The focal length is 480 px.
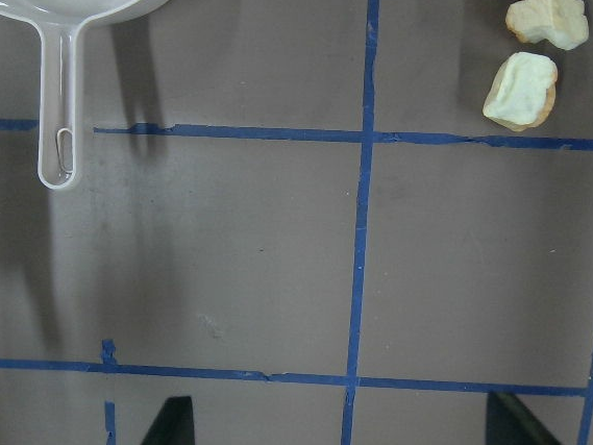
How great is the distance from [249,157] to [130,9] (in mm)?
152

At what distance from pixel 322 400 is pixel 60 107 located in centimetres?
35.5

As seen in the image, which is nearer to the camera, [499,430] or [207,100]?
[499,430]

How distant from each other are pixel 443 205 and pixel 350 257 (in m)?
0.098

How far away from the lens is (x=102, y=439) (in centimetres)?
50.3

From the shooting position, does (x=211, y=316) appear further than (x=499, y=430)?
Yes

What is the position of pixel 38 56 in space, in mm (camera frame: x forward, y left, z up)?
(436, 231, 148)

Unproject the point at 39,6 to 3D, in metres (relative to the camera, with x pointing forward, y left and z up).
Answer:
(0.425, 0.224, 0.188)

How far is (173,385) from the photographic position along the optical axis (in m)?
0.489

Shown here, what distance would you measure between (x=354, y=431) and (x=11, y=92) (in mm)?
463

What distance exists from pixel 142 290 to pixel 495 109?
0.360 metres

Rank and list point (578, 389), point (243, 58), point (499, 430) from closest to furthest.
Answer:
point (499, 430) < point (243, 58) < point (578, 389)

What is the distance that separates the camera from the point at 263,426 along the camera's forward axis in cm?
49.4

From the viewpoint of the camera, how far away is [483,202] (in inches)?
17.48

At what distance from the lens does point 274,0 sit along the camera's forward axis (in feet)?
1.376

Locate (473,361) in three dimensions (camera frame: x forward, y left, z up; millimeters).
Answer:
(472, -174, -136)

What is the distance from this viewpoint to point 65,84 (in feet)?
1.211

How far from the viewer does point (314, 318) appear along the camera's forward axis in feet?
1.545

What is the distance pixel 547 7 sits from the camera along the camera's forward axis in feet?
1.212

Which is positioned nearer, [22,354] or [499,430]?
[499,430]

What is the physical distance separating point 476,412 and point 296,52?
0.388 metres

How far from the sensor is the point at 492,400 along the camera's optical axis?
14.0cm

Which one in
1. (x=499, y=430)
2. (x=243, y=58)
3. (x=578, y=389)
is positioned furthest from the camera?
(x=578, y=389)
